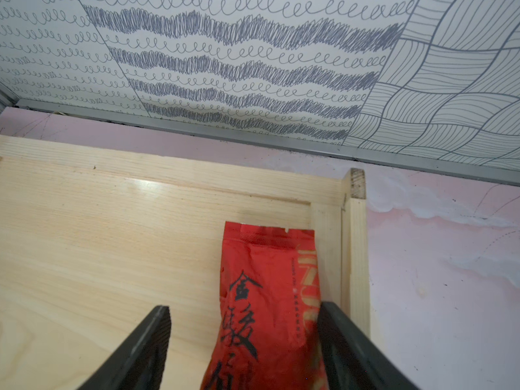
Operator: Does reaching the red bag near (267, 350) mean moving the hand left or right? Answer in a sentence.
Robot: The red bag lies to the gripper's right.
